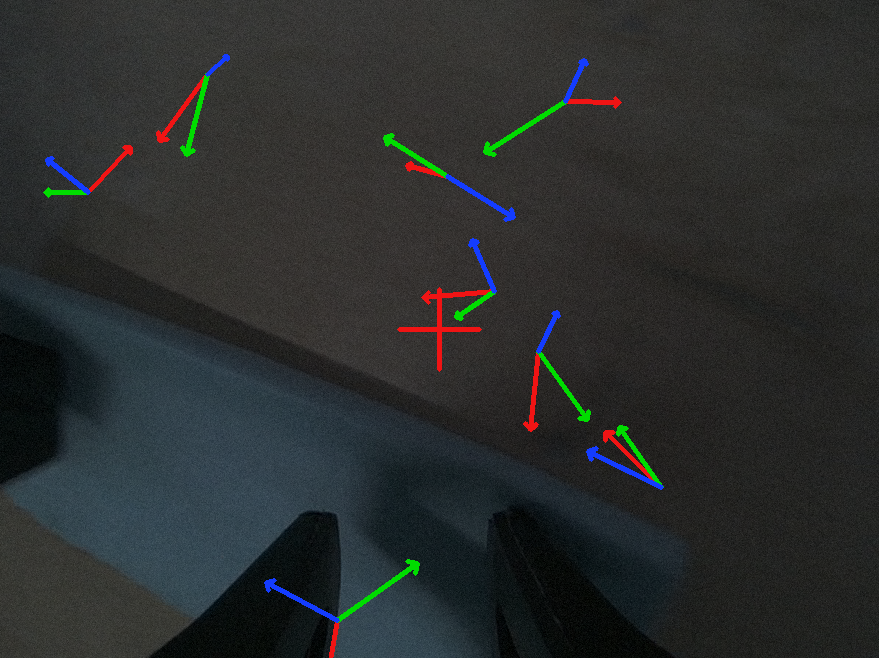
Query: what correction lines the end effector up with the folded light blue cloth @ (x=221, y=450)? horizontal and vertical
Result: 40 mm left, 1 mm up
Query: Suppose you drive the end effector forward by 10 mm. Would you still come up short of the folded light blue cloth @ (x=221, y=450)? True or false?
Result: true
